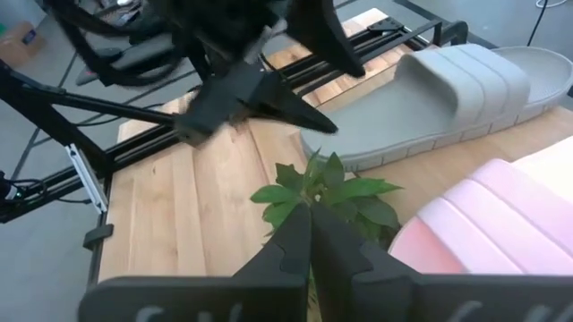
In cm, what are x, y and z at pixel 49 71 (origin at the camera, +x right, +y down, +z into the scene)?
(-318.0, -125.5, 389.9)

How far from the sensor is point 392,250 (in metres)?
0.214

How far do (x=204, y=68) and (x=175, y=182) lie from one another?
0.481m

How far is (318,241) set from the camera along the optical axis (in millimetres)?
85

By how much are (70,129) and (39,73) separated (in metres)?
4.611

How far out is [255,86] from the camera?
170 mm

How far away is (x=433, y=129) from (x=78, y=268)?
2.030 metres

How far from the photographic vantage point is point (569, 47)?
5.092 ft

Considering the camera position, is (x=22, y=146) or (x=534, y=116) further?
(x=22, y=146)

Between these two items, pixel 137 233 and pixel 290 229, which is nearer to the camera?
pixel 290 229

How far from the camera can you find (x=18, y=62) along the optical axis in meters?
4.285

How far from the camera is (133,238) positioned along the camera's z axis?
52.5 centimetres

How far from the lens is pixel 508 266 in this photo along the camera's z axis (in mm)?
167

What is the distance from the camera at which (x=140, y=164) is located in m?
0.656

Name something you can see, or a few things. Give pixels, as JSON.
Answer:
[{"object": "plant", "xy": [321, 199]}]

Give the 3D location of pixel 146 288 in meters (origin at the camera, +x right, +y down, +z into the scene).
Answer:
(-0.016, 0.015, 0.035)

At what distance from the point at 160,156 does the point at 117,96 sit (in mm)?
2491

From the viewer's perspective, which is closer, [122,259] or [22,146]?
[122,259]
